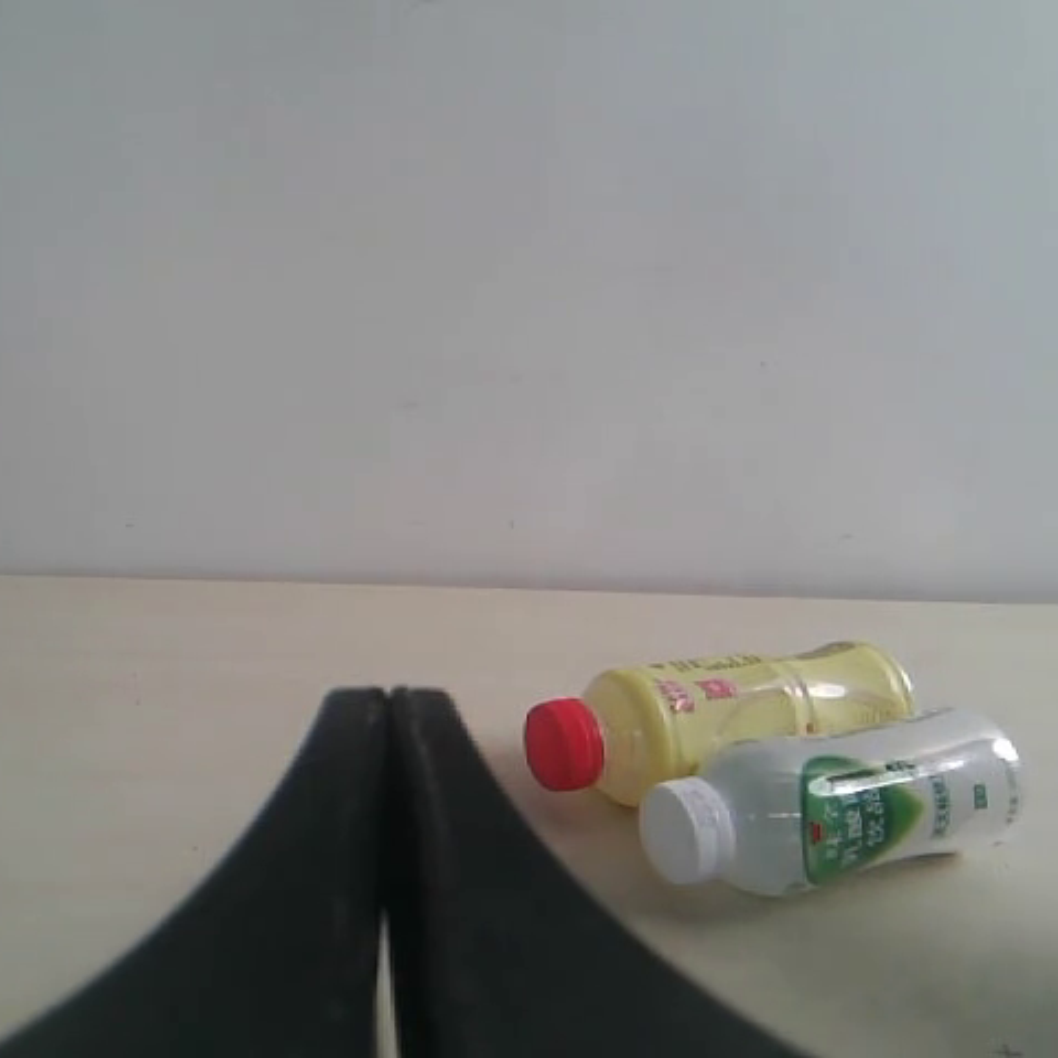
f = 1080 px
<question>Is the green label at (858, 805) more than 0.08 m wide, edge to edge? Write 1 for yes and 0 for no.</question>
<answer>0</answer>
<question>how far is it the yellow bottle at (642, 728) to the white bottle at (779, 816)
Give it in metres. Reply in plain English.</question>
<answer>Straight line: 0.071 m.</answer>
<question>how far is it the red cap at (563, 743) to the green label at (858, 805)
Give it in metres. Reply in plain English.</question>
<answer>0.122 m</answer>
